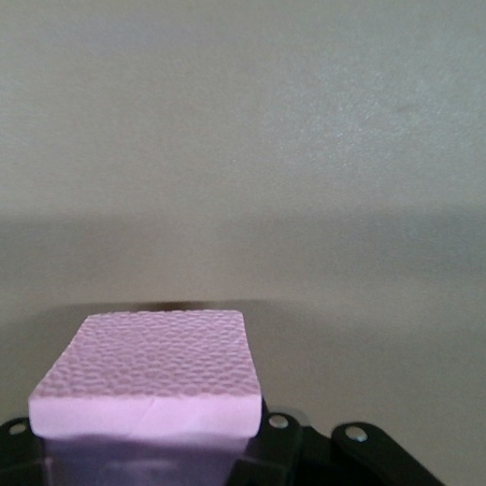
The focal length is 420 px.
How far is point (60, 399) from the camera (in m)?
0.100
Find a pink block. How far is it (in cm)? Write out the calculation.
Location: (149, 373)
Opposite edges: (41, 379), (255, 375)
Size in pixels = √((255 − 41)² + (379 − 375)²) = 214 px
True size ≈ 5.7 cm
Distance from the camera = focal length × true size / size in pixels = 420 × 5.7 / 214 = 11.2 cm
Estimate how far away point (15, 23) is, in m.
0.178
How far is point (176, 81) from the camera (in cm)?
18.2
